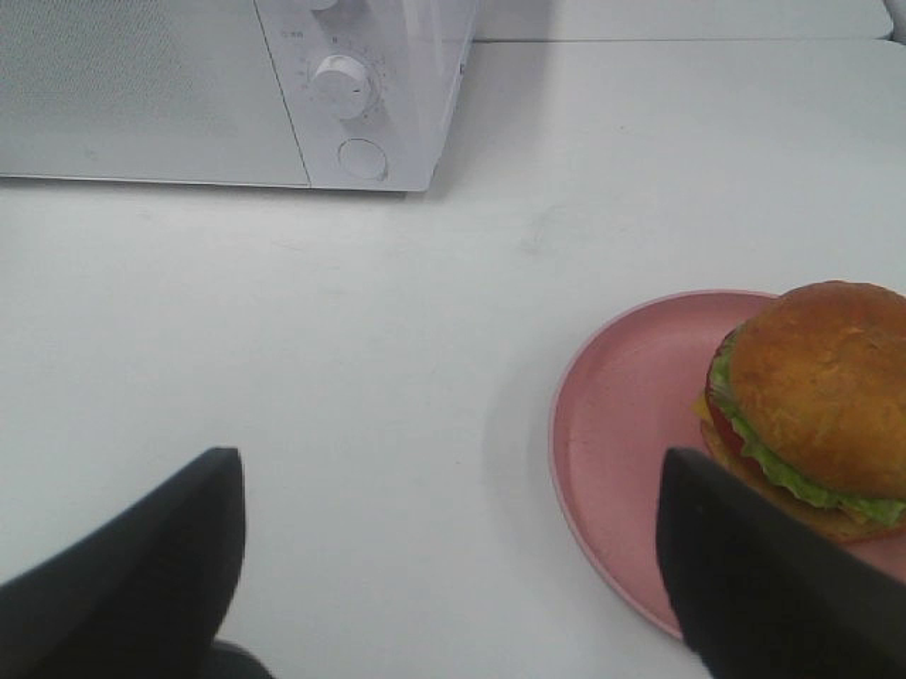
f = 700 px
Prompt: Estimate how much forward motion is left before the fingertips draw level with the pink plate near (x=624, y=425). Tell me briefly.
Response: Still 236 mm.

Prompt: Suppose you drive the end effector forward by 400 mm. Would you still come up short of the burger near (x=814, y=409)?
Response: No.

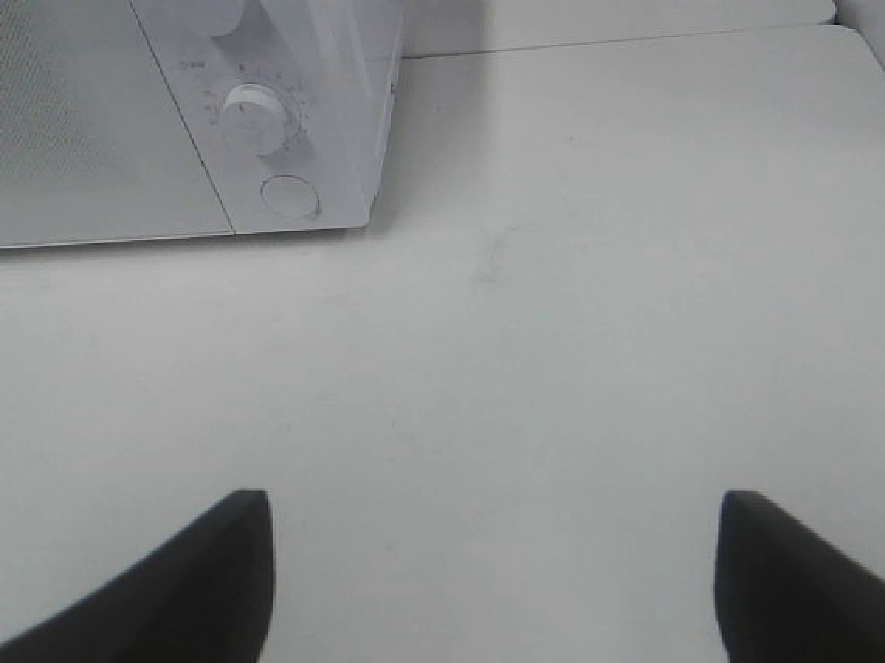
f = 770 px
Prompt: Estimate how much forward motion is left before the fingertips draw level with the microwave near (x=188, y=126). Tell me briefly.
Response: Still 381 mm.

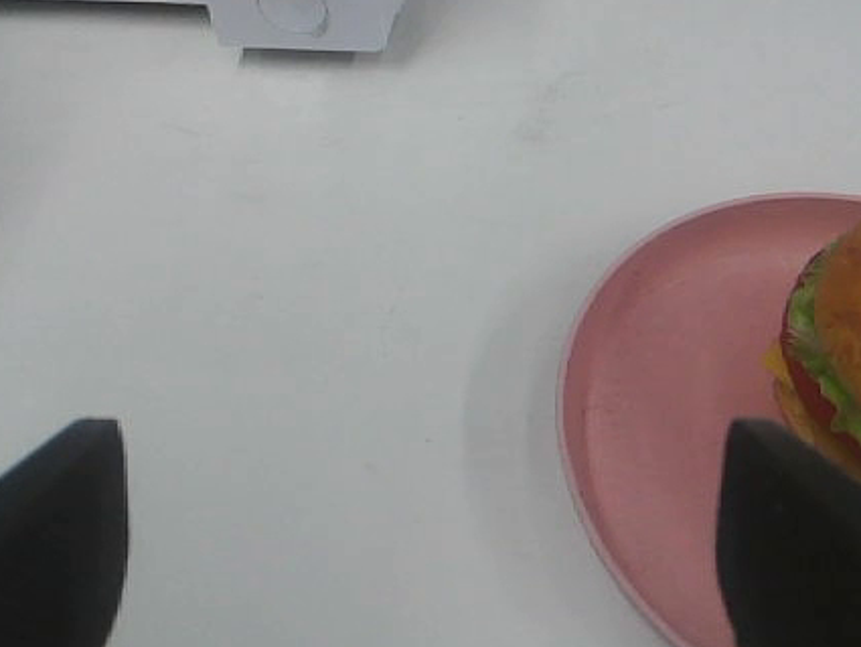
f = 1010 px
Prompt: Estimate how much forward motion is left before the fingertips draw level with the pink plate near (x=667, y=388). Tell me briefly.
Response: Still 236 mm.

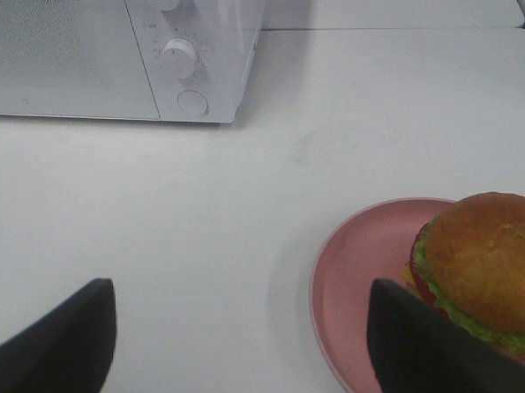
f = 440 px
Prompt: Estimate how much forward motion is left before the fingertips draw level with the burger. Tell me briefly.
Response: Still 150 mm.

